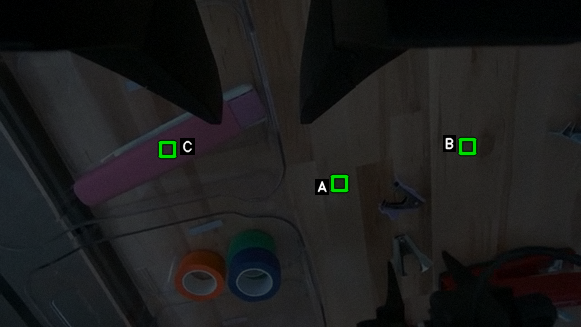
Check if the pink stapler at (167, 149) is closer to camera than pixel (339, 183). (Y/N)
Y

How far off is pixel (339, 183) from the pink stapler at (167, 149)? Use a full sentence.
The segment joining the pink stapler at (167, 149) and pixel (339, 183) has a length of 196 mm.

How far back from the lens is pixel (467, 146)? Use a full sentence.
Pixel (467, 146) is at a depth of 337 mm.

